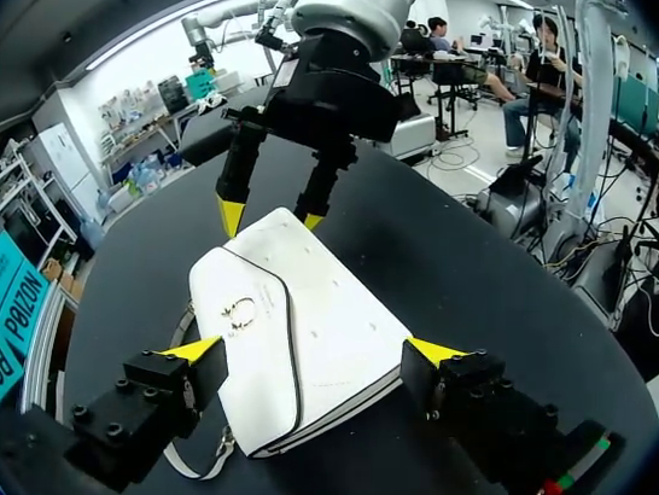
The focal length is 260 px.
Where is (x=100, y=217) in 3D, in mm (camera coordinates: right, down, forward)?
(-3681, -517, 2881)

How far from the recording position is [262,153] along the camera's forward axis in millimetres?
560

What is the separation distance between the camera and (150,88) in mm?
3160

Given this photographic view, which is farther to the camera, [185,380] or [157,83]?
[157,83]

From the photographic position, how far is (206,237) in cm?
37.1

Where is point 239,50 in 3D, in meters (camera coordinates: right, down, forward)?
(-1.475, -3.434, 3.233)

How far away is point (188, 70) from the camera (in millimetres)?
3288

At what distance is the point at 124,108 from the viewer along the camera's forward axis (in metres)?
3.101

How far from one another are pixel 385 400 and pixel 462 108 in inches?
136.35

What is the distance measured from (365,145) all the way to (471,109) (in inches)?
121.93

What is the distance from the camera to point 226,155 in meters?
0.642

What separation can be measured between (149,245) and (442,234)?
0.498 m

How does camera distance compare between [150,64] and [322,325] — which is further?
[150,64]

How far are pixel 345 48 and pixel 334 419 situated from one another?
0.258 metres

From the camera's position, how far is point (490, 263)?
0.741ft

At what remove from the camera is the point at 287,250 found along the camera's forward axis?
22.3 centimetres

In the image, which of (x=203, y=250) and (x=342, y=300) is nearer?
(x=342, y=300)
